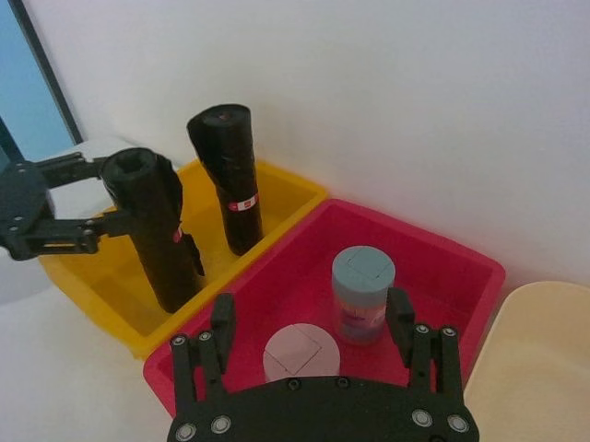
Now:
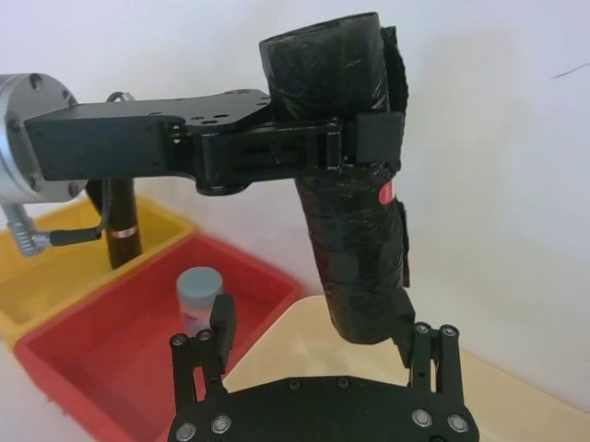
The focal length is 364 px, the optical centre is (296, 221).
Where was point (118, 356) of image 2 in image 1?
[260, 367]
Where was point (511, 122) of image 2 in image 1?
out of view
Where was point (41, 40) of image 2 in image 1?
out of view
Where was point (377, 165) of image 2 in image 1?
moved
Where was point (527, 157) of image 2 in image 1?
out of view
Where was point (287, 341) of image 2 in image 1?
[492, 346]
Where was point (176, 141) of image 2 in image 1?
moved
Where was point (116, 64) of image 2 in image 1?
out of view
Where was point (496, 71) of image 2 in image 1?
out of view
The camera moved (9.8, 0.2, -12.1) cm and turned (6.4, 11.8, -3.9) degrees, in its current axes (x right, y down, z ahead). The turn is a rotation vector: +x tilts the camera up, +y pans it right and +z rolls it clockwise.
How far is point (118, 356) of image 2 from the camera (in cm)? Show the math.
Same point in image 1: (260, 367)
Lens distortion: small
With the camera's turn undone = (260, 367) rotated by (-6.4, -11.8, 3.9) degrees = (165, 419)
Disparity in y = 419 - 356 = 63 px
Pixels from centre = 419 - 221 = 198 px
Depth = (focal length × move down - pixels from centre × move ahead) / disparity = (364 × 0.2 - 198 × (-12.1)) / 63 = (72.8 - (-2395.8)) / 63 = 2468.6 / 63 = 39.2 cm
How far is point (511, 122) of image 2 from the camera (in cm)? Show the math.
Same point in image 1: out of view, so can't triangulate
Depth ≈ 26.1 cm
